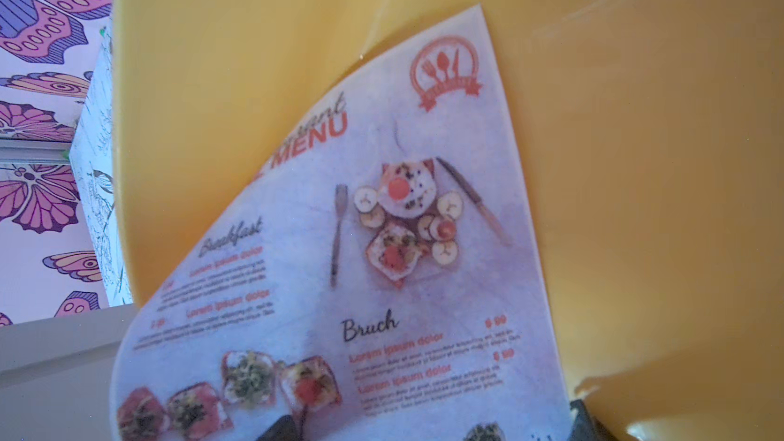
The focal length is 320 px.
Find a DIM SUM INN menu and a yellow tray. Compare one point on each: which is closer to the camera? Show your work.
DIM SUM INN menu: at (354, 301), depth: about 9.3 cm
Yellow tray: at (699, 100), depth: about 6.9 cm
Comparison: 6.9 < 9.3
Closer to the camera: yellow tray
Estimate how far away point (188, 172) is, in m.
0.119
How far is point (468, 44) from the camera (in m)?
0.091
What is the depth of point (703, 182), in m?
0.071
